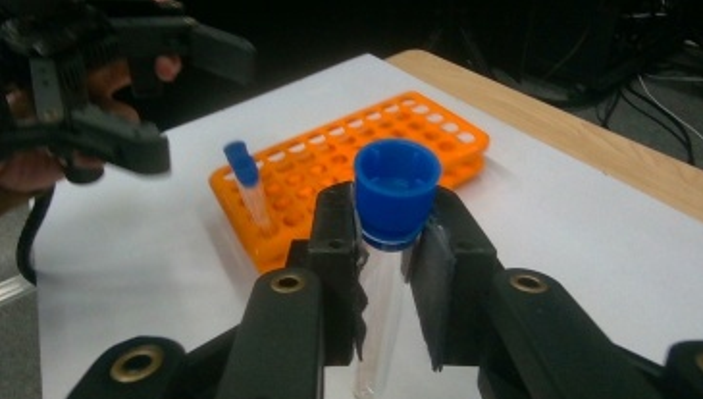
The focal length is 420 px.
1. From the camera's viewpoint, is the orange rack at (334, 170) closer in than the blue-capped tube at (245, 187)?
No
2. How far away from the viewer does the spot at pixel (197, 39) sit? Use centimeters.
24.8 centimeters
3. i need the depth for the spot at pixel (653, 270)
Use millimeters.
322 millimeters
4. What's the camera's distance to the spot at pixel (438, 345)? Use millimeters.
82 millimeters
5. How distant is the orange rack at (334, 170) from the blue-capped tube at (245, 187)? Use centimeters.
10.9 centimeters
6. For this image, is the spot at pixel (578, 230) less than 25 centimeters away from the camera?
No
